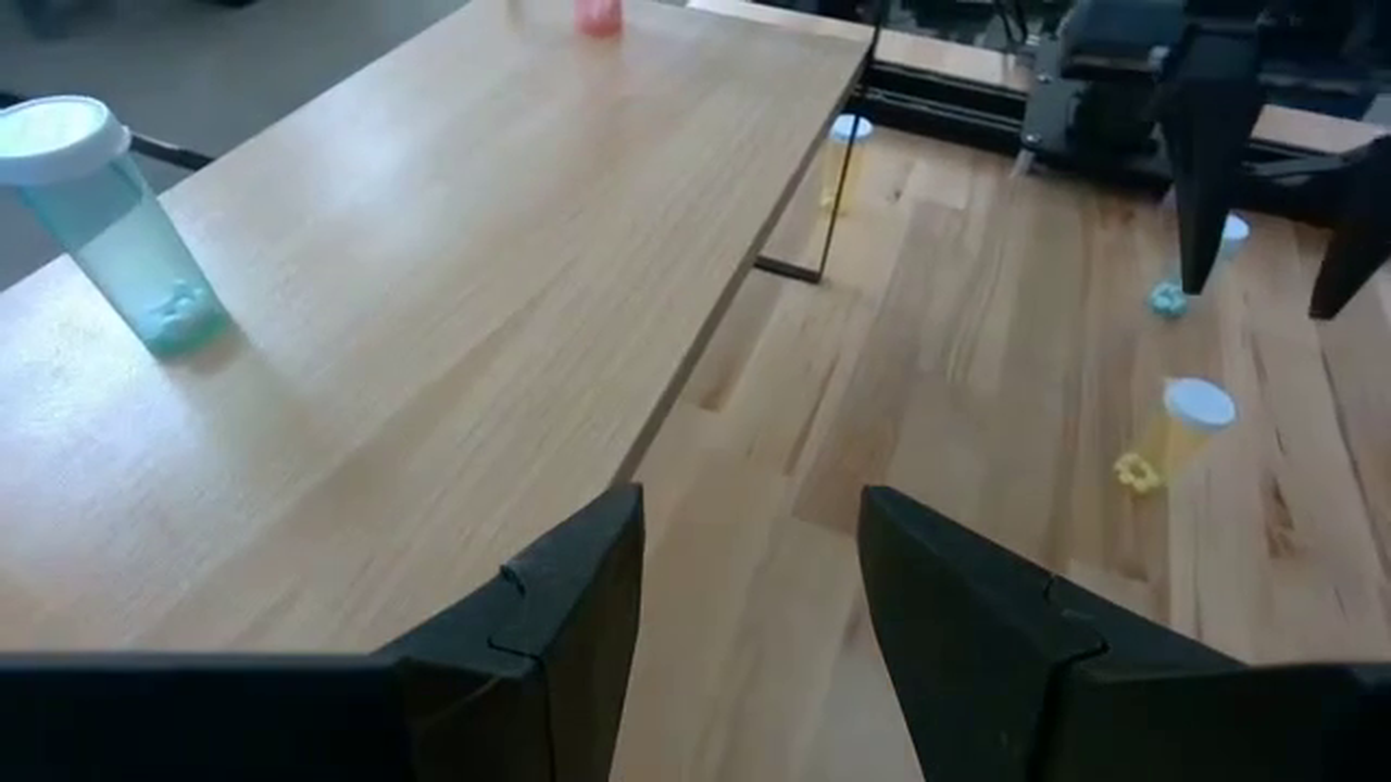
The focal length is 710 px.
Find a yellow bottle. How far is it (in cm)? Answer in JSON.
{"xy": [1196, 413], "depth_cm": 30.4}
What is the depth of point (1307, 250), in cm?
48.0
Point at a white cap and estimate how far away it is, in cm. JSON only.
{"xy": [66, 137], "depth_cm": 15.6}
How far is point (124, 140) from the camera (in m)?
0.165
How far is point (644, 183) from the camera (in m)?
0.255
